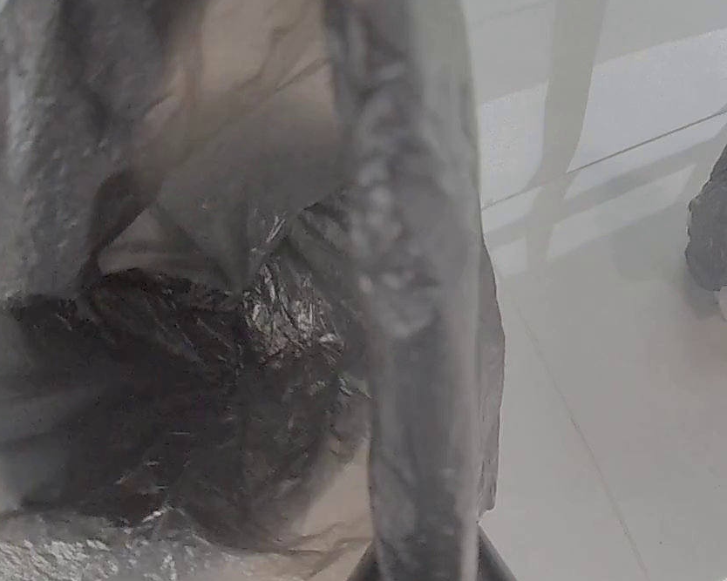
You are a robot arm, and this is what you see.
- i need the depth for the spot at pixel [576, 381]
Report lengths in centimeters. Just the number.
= 33.4
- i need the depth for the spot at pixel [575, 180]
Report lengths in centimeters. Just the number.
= 40.0
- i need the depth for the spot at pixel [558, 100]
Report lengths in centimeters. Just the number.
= 44.2
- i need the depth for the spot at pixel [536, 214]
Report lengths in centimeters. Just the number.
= 39.8
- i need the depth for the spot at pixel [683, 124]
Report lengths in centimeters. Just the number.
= 39.2
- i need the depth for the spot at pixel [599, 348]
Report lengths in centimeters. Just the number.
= 33.8
